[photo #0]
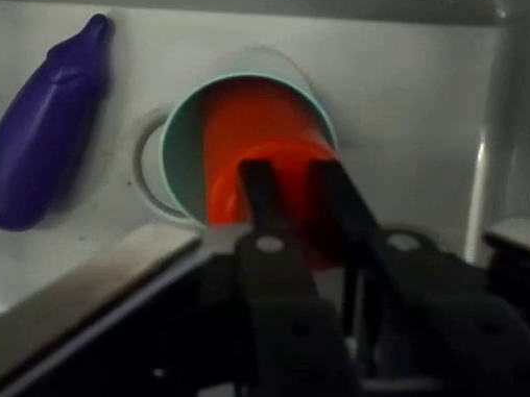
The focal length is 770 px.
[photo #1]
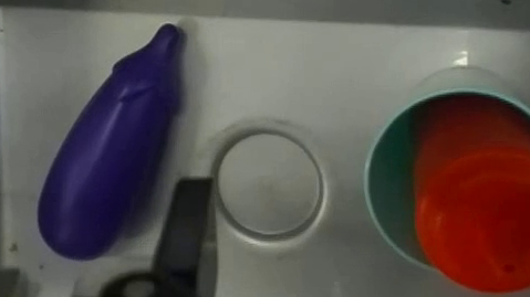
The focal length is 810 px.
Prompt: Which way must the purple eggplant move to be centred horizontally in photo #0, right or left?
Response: Right

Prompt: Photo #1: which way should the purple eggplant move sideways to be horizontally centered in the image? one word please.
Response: Right

